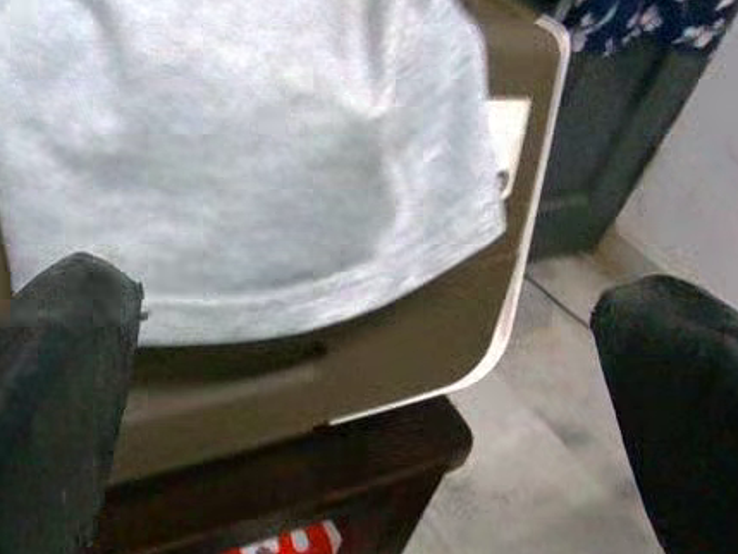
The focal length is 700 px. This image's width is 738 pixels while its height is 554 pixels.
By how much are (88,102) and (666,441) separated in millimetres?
195

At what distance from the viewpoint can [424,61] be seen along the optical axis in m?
0.266

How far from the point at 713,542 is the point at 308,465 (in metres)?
0.402

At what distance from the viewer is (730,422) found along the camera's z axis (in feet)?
0.243

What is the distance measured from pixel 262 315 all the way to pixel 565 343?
112.7 cm

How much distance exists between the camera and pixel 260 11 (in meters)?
0.227

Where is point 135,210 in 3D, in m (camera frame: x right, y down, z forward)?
(-0.078, -0.022, 0.225)

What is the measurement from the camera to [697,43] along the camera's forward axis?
1083 mm

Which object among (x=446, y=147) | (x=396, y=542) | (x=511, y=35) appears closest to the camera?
(x=446, y=147)

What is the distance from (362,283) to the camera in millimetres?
268

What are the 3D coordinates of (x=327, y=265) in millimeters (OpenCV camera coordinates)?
(-16, -4, 258)

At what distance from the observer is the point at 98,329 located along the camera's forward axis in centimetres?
7.8

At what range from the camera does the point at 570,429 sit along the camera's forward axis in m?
1.147

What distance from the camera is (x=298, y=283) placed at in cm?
25.4

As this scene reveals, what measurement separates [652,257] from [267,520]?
120.4 cm

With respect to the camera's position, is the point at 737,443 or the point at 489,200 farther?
the point at 489,200

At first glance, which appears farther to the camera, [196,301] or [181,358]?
[181,358]

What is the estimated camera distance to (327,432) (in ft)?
1.583

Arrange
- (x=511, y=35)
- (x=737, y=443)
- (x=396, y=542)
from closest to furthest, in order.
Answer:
(x=737, y=443) < (x=511, y=35) < (x=396, y=542)

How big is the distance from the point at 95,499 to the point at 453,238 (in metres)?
0.212

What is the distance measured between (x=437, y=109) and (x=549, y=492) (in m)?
0.891

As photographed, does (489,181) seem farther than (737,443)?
Yes

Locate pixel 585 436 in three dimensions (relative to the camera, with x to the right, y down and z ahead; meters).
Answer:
(0.344, 0.256, 1.143)
